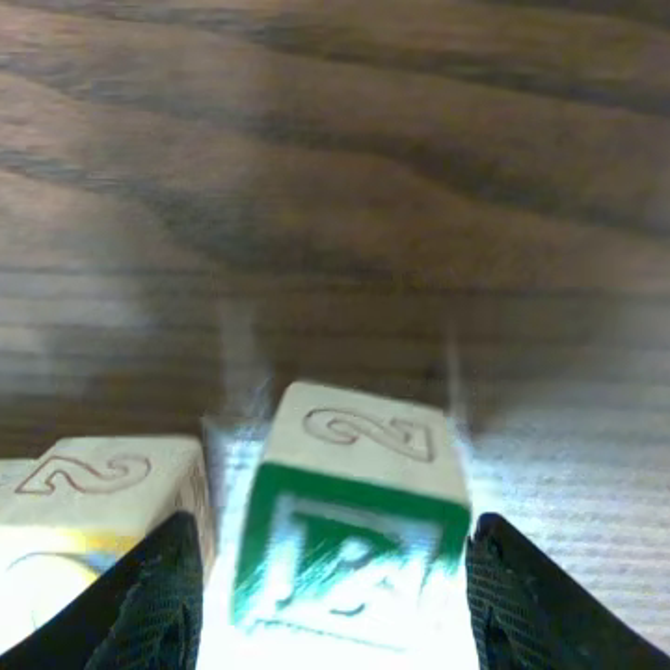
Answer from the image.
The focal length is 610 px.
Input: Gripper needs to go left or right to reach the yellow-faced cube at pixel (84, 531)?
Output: left
